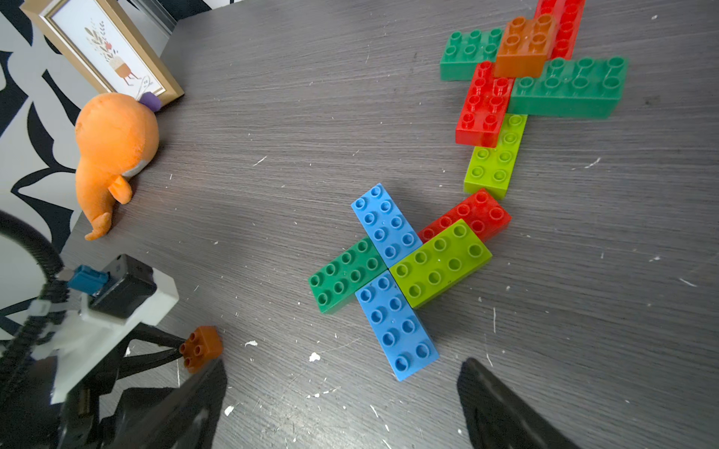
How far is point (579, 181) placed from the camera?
193 mm

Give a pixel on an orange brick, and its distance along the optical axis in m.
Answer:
[525, 42], 0.186 m

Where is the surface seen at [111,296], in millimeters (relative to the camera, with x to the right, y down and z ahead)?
(-161, 45, 173)

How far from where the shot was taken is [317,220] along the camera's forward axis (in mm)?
279

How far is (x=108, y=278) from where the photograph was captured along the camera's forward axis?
17.8cm

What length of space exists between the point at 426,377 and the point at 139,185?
54.8 cm

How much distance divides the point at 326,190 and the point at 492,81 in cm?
18.0

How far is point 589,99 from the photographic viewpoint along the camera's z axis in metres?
0.174

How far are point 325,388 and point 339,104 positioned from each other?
0.296 metres

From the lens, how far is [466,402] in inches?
3.68

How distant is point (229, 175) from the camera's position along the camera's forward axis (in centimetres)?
36.6

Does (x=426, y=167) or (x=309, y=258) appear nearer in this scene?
(x=426, y=167)

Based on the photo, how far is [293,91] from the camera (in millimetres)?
367

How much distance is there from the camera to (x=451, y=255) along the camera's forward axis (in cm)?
17.8

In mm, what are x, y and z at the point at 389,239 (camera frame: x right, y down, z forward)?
(34, 10, 200)

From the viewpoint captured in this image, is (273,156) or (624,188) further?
(273,156)

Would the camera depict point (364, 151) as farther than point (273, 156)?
No
